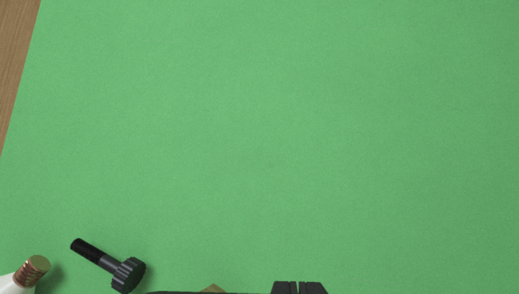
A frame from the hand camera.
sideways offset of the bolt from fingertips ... 11.3 centimeters left
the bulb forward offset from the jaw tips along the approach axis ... 9.7 centimeters
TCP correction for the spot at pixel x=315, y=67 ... 2.5 centimeters right and 10.7 centimeters up
